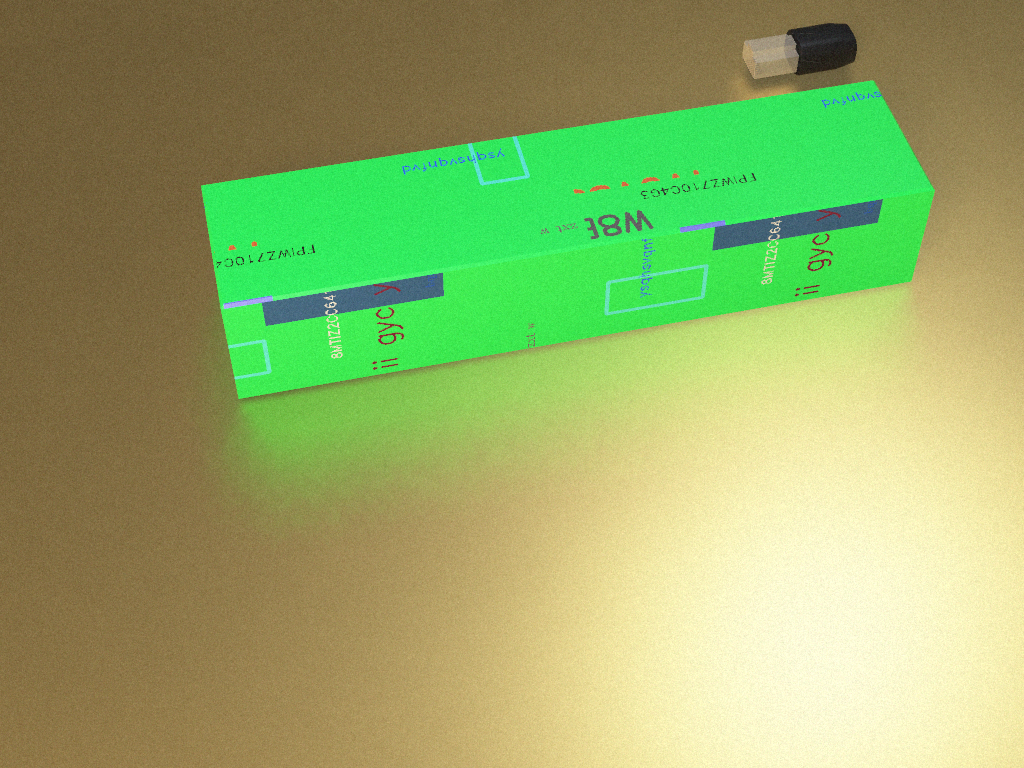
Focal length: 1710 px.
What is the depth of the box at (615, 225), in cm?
47.0
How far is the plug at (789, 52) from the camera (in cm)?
55.0
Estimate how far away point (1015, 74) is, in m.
0.561
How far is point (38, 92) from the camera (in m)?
0.556
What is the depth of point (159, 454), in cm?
46.2
